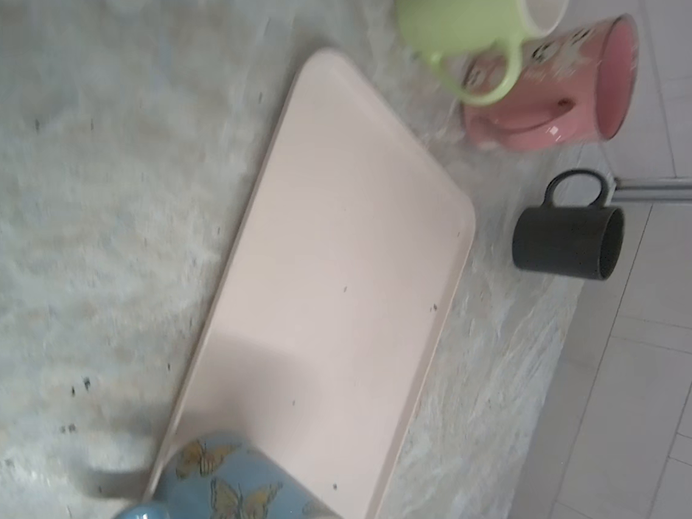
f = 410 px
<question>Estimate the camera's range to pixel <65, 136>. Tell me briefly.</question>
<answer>I'd estimate 203 millimeters.</answer>
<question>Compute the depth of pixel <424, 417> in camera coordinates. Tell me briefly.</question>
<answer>The depth is 482 millimeters.</answer>
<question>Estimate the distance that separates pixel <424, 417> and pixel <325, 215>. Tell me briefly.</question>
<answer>About 280 millimeters.</answer>
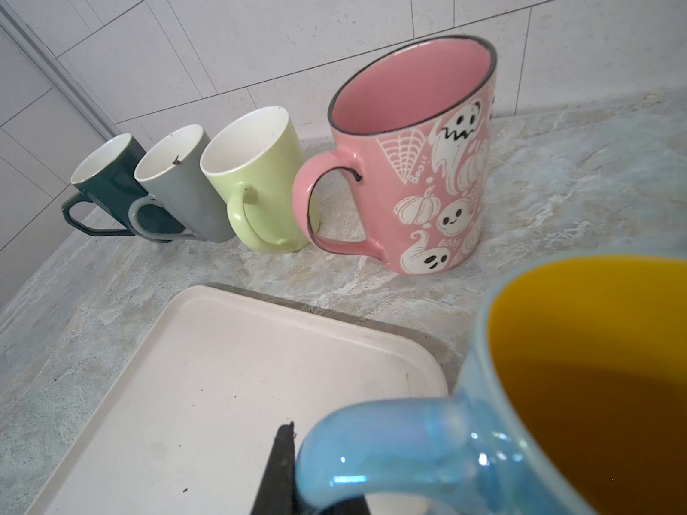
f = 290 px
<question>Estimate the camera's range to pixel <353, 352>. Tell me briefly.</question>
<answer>I'd estimate 205 millimeters.</answer>
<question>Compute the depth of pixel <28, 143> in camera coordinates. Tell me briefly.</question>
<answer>The depth is 491 millimeters.</answer>
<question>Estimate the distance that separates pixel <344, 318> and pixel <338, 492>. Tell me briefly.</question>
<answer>About 168 millimeters.</answer>
